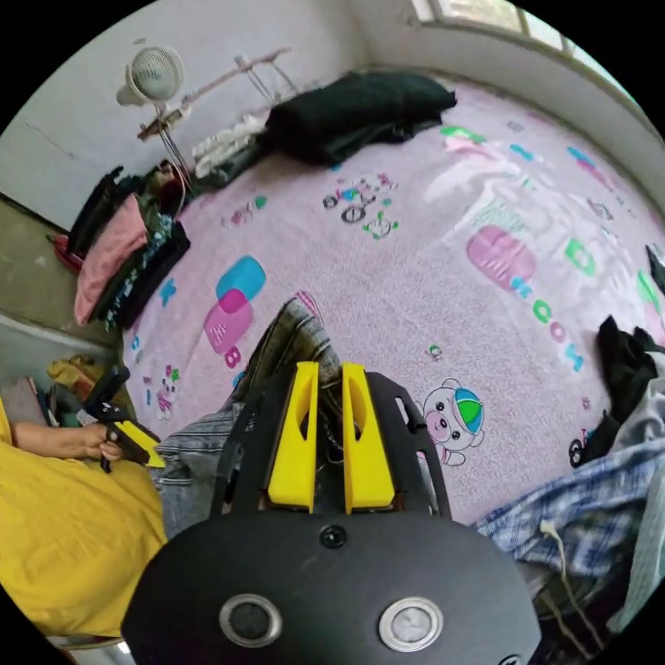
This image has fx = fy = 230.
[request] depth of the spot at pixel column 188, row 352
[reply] 404 mm.
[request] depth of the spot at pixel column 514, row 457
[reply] 190 mm.
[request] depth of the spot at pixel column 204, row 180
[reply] 621 mm.
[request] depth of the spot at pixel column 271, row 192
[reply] 505 mm.
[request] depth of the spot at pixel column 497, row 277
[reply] 276 mm.
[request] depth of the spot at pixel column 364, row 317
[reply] 306 mm.
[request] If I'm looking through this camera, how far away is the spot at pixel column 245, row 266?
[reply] 423 mm.
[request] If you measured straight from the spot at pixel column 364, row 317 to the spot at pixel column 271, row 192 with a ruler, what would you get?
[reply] 437 mm.
